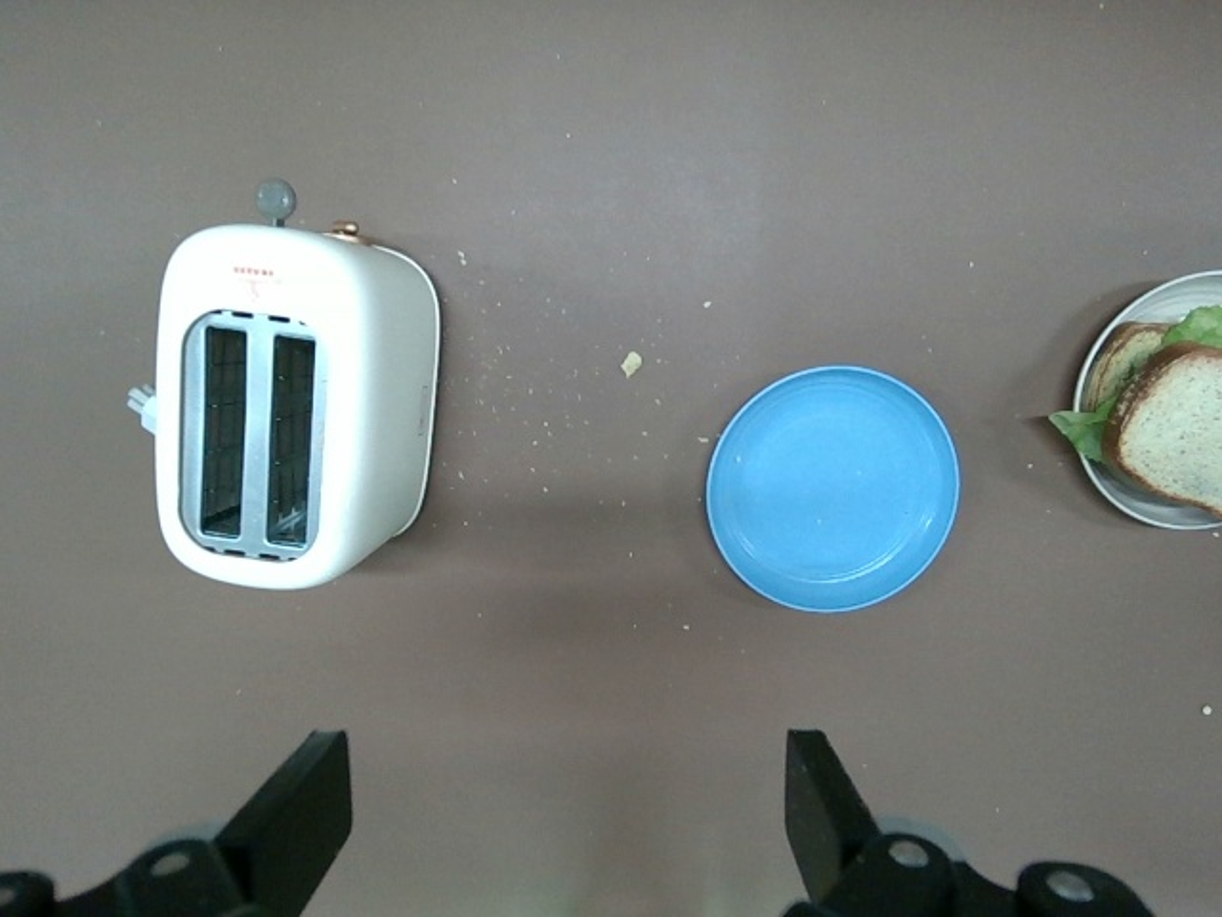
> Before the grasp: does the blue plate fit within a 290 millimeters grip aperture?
yes
